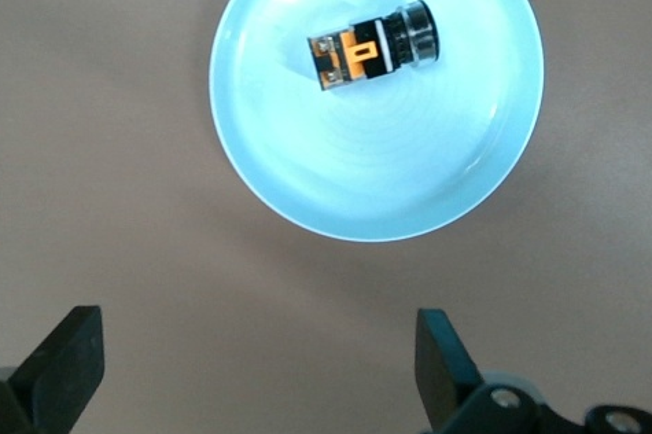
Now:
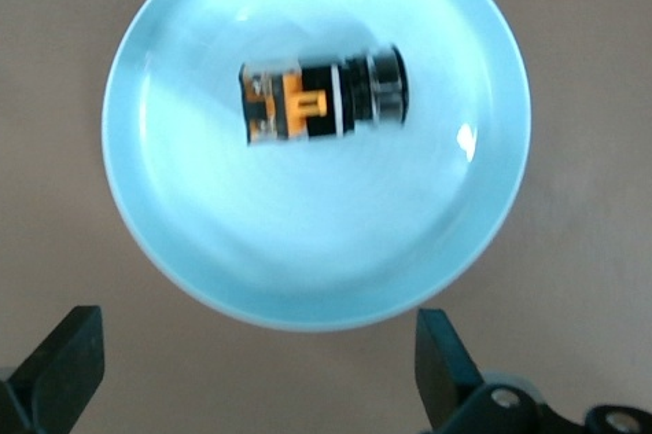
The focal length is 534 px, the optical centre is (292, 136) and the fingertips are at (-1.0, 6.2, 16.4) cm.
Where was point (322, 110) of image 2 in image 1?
[374, 55]
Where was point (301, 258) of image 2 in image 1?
[375, 186]
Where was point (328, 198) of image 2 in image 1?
[390, 132]
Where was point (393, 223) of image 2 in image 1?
[441, 149]
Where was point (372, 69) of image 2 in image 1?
[407, 20]
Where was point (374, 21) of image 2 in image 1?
out of view
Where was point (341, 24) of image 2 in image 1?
out of view
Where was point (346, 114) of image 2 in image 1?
[393, 55]
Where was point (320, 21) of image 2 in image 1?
out of view
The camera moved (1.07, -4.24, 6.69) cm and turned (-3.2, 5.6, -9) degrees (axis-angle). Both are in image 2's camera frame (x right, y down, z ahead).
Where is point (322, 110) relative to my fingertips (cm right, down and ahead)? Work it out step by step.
In image 1: (374, 55)
Lens distortion: small
Without the rotation = (374, 55) rotated by (3.2, -5.6, 9) degrees = (336, 35)
Parallax in y = 35 - 110 = -75 px
Pixels from centre = 35 - 136 = -101 px
Depth = (focal length * move down - pixels from centre * move ahead) / parallax = (534 * (-4.24) - (-101) * 6.69) / (-75) = (-2264.16 - (-675.69)) / (-75) = -1588.47 / (-75) = 21.2 cm
Right of the camera = (x - centre x) * depth / focal length = (322 - 292) * 21.2 / 534 = 1.2 cm
Down from the camera = (y - centre y) * depth / focal length = (110 - 136) * 21.2 / 534 = -1.0 cm
Offset = (right, down, depth) - fingertips = (1.2, -1.0, 21.2) - (-1.0, 6.2, 16.4) = (2.2, -7.2, 4.8) cm
Is that point where the fingertips would close? no
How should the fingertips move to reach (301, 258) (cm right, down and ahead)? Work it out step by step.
In image 1: (375, 186)
Lens distortion: small
Without the rotation = (375, 186) rotated by (3.2, -5.6, 9) degrees = (316, 164)
Parallax in y = 164 - 258 = -94 px
Pixels from centre = 164 - 136 = 28 px
Depth = (focal length * move down - pixels from centre * move ahead) / parallax = (534 * (-4.24) - 28 * 6.69) / (-94) = (-2264.16 - 187.32) / (-94) = -2451.48 / (-94) = 26.1 cm
Right of the camera = (x - centre x) * depth / focal length = (301 - 292) * 26.1 / 534 = 0.4 cm
Down from the camera = (y - centre y) * depth / focal length = (258 - 136) * 26.1 / 534 = 6.0 cm
Offset = (right, down, depth) - fingertips = (0.4, 6.0, 26.1) - (-1.0, 6.2, 16.4) = (1.4, -0.2, 9.7) cm
Is that point where the fingertips would close? no
